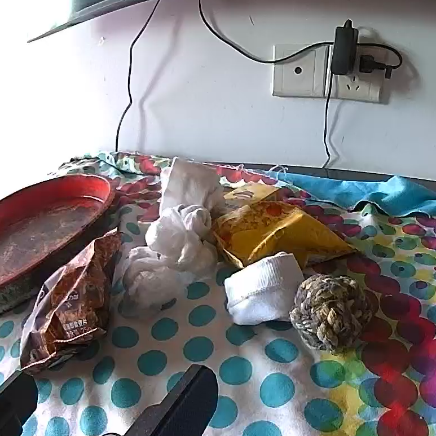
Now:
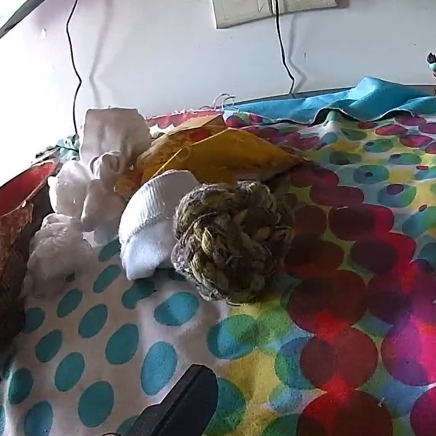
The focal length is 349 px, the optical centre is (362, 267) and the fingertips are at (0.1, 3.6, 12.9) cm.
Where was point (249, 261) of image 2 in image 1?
[353, 331]
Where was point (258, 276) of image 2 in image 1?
[351, 339]
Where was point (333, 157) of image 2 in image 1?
[374, 249]
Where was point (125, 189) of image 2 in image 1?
[213, 243]
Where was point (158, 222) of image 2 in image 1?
[276, 290]
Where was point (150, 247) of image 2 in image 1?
[268, 307]
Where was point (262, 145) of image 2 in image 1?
[329, 234]
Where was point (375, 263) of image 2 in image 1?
[412, 337]
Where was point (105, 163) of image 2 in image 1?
[199, 218]
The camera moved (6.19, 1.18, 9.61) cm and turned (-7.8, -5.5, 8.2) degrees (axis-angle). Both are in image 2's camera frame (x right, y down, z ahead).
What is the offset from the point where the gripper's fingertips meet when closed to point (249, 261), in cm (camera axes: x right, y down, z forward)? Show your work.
In image 1: (353, 331)
Lens distortion: small
Without the rotation = (353, 331) rotated by (7.8, 5.5, -8.2) degrees = (392, 281)
Parallax in x = 392 - 249 = 143 px
Pixels from centre = 392 - 362 = 30 px
Depth = (focal length * move right - pixels from centre * move ahead) / parallax = (349 * 6.19 - 30 * 9.61) / 143 = (2160.31 - 288.3) / 143 = 1872.01 / 143 = 13.1 cm
Right of the camera ≈ -4.4 cm
Down from the camera ≈ -0.2 cm
From the fingertips = (right, down, depth) - fingertips = (-4.4, -0.2, 13.1) - (0.1, 3.6, 12.9) = (-4.5, -3.8, 0.2) cm
Between the fingers? no
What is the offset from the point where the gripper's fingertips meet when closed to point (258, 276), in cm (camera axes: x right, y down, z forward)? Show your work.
In image 1: (351, 339)
Lens distortion: small
Without the rotation = (351, 339) rotated by (7.8, 5.5, -8.2) degrees = (391, 289)
Parallax in x = 391 - 258 = 133 px
Pixels from centre = 391 - 362 = 29 px
Depth = (focal length * move right - pixels from centre * move ahead) / parallax = (349 * 6.19 - 29 * 9.61) / 133 = (2160.31 - 278.69) / 133 = 1881.62 / 133 = 14.1 cm
Right of the camera = (x - centre x) * depth / focal length = (258 - 362) * 14.1 / 349 = -4.2 cm
Down from the camera = (y - centre y) * depth / focal length = (276 - 267) * 14.1 / 349 = 0.4 cm
From the fingertips = (right, down, depth) - fingertips = (-4.2, 0.4, 14.1) - (0.1, 3.6, 12.9) = (-4.3, -3.2, 1.2) cm
Between the fingers? no
